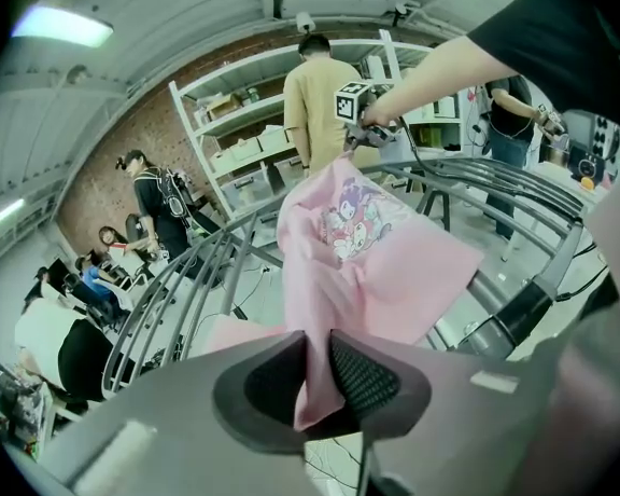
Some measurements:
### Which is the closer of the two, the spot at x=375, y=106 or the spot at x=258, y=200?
The spot at x=375, y=106.

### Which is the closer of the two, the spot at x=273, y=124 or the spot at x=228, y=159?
The spot at x=228, y=159.

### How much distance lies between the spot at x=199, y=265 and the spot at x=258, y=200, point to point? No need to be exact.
0.9 m.

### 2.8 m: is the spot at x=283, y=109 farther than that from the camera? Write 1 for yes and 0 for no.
0

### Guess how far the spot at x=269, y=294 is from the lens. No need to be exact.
1.4 m.

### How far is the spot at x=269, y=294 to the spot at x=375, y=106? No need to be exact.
1.4 m.

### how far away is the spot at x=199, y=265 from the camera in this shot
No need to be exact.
1.5 m.

